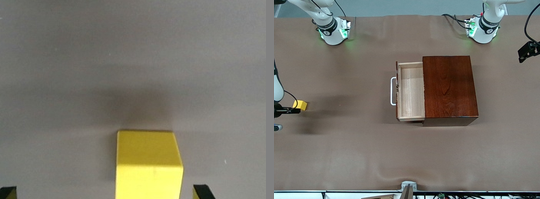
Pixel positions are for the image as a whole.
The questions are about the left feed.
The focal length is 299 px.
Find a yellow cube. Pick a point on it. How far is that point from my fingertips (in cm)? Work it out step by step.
Where the fingertips would meet: pixel (105, 190), depth ≈ 16.4 cm
Yellow cube: pixel (146, 172), depth ≈ 21.7 cm
Forward = object depth - fingertip depth = 21.7 - 16.4 = 5.3 cm
Right of the fingertips ≈ 2.6 cm
Down from the fingertips ≈ 0.6 cm
Distance = √(forward² + right² + down²) = √(5.3² + 2.6² + 0.6²) = 5.9 cm
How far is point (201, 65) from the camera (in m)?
0.232
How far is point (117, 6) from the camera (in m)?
0.214
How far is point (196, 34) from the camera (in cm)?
22.2
